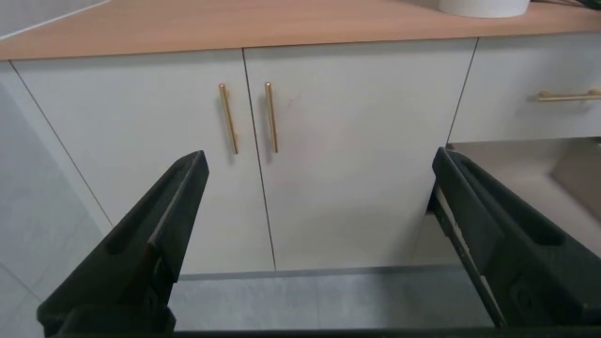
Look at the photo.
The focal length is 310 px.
dist the grey tiled floor at pixel column 310, row 291 to the spot at column 266, row 281 (centimetres): 15.4
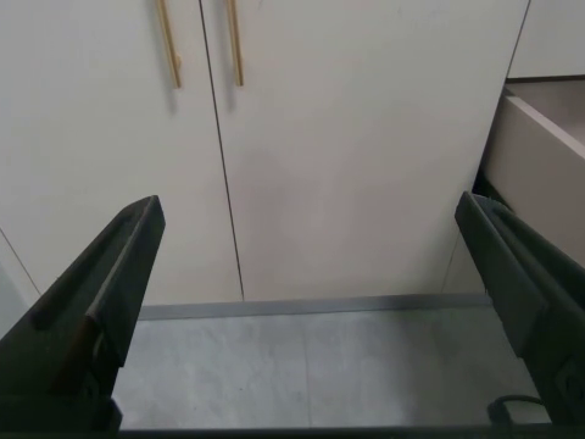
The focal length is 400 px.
dist the cabinet doors at pixel column 296, row 134 to the spot at column 96, row 29 (centimetres): 29.8
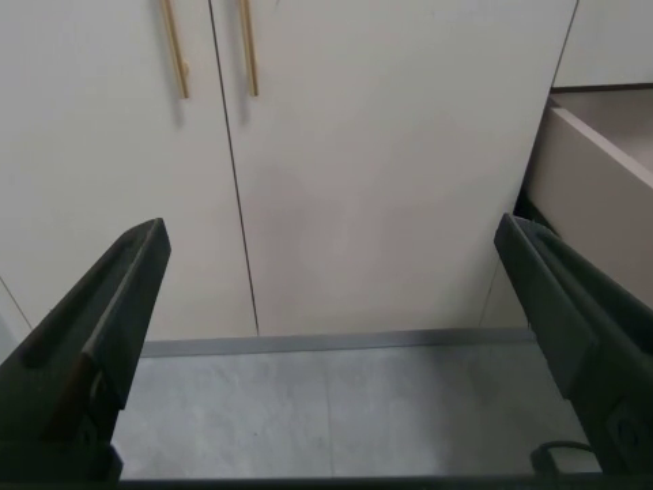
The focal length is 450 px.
dist the spot at column 238, row 464 to the cabinet doors at pixel column 385, row 162 (centimetres): 55.7
